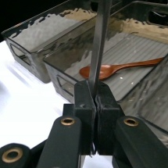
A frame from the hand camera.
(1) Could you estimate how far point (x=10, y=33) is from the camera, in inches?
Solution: ~15.3 inches.
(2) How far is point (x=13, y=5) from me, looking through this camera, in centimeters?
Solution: ~80.3 centimeters.
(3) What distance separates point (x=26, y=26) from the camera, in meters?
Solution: ~0.412 meters.
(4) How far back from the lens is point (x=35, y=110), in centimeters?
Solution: ~29.8 centimeters.
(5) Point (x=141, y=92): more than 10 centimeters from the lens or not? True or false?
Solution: True.
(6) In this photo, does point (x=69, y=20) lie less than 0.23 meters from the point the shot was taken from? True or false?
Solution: False.
